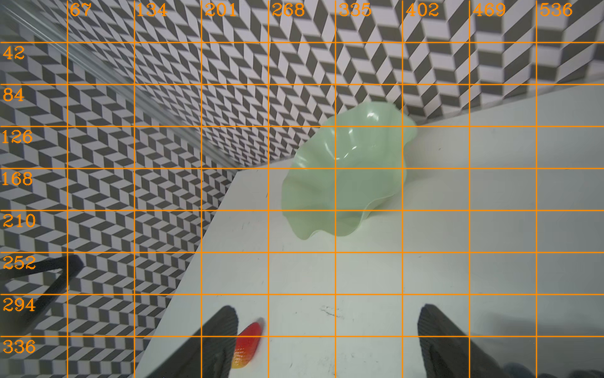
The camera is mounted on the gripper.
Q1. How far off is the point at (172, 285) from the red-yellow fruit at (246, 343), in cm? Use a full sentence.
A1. The vector from the red-yellow fruit at (246, 343) to the point at (172, 285) has a length of 47.2 cm.

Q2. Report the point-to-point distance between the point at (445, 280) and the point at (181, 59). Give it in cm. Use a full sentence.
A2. The point at (445, 280) and the point at (181, 59) sit about 54.7 cm from each other.

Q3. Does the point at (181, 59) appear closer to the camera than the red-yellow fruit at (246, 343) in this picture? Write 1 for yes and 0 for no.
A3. 0

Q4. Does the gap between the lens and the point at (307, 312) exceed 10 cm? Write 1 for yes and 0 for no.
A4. 1

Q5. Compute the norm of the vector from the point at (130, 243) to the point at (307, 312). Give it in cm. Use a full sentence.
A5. The point at (130, 243) and the point at (307, 312) are 56.8 cm apart.

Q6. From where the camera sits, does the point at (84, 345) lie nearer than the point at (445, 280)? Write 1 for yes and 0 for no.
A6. 0

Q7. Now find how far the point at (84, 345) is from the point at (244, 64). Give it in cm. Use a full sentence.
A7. Taking depth into account, the point at (244, 64) and the point at (84, 345) are 70.4 cm apart.

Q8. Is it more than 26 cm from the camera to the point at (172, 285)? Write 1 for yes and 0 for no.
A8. 1

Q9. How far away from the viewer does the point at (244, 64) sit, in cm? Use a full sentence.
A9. In this image, the depth of the point at (244, 64) is roughly 37.9 cm.

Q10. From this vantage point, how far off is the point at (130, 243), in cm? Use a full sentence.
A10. The distance from the camera to the point at (130, 243) is 58.2 cm.

